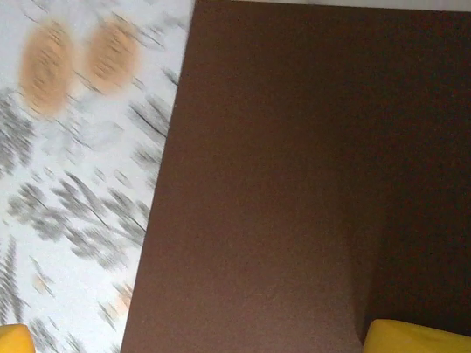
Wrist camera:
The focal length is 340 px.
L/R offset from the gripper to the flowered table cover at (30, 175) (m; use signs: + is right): -0.08
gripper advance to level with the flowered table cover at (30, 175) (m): 0.09
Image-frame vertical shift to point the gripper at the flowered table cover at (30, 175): up
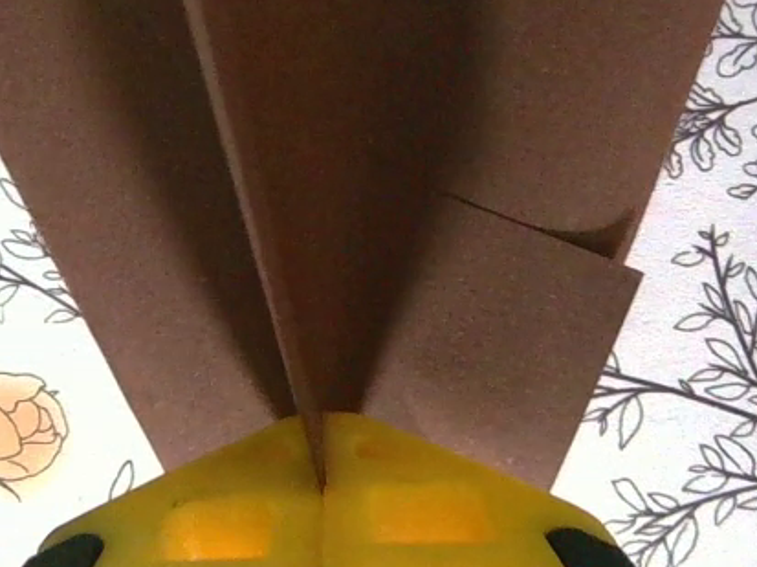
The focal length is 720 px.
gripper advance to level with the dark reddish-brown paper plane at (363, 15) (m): 0.02
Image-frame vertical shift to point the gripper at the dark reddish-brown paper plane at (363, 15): up
